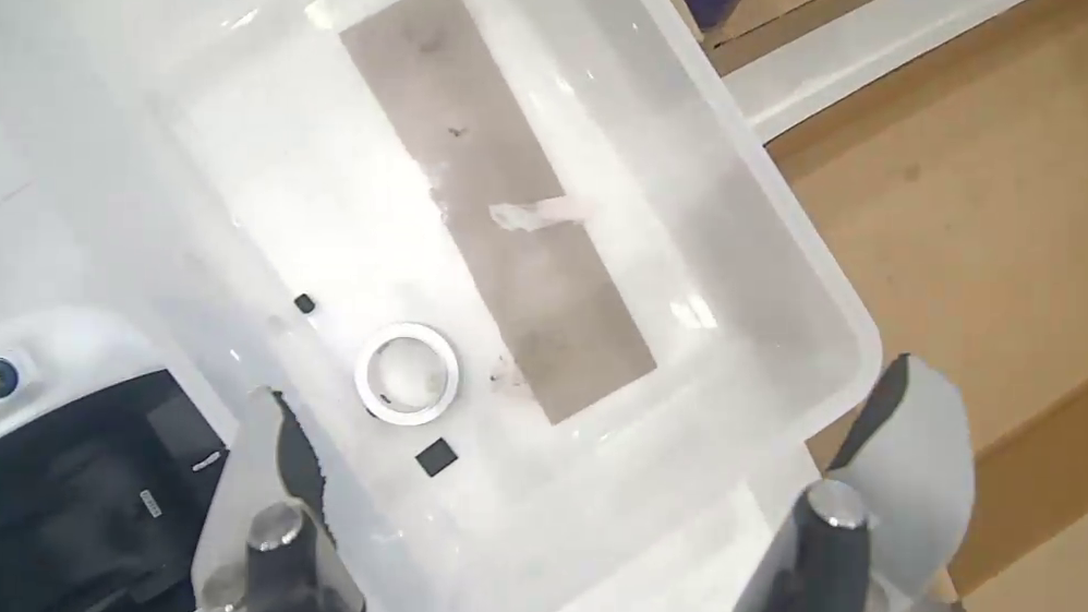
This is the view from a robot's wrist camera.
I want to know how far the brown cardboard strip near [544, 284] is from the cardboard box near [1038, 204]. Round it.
28 cm
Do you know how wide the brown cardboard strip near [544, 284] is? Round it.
6 cm
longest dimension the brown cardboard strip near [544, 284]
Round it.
21 cm
